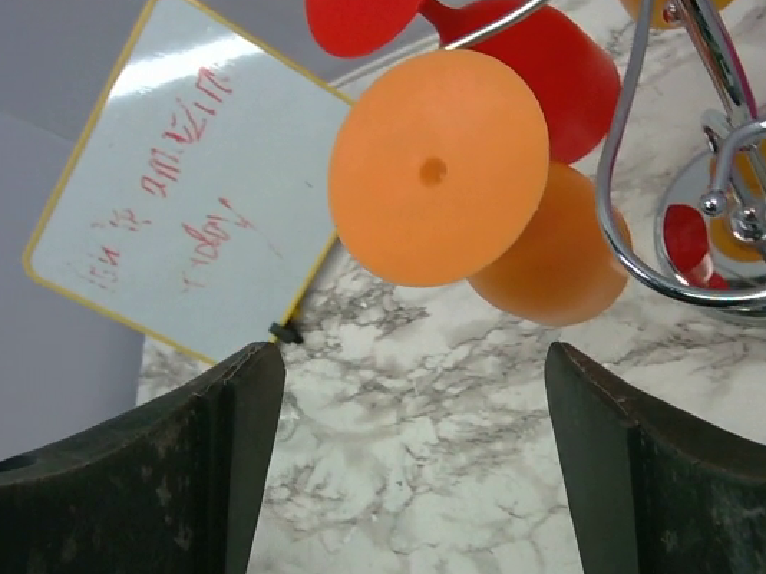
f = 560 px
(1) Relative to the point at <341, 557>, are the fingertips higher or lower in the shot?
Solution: In the shot, the fingertips appear higher than the point at <341, 557>.
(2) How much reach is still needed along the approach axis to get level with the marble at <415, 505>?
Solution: Around 10.2cm to go.
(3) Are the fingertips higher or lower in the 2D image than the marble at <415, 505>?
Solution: In the 2D image, the fingertips appear higher than the marble at <415, 505>.
